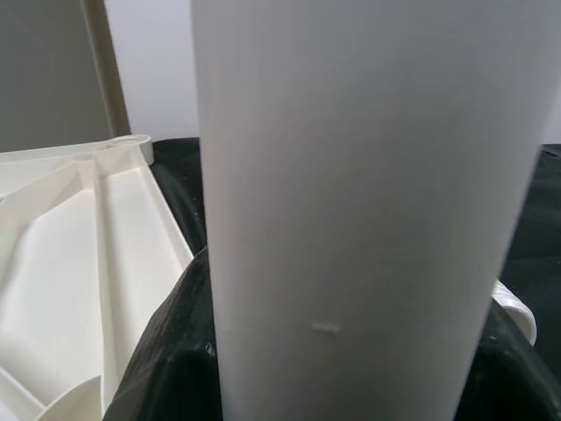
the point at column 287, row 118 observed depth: 0.047 meters.
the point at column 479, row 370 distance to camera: 0.061 meters.
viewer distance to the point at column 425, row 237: 0.052 meters.
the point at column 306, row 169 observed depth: 0.049 meters.
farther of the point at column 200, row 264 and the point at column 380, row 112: The point at column 200, row 264.
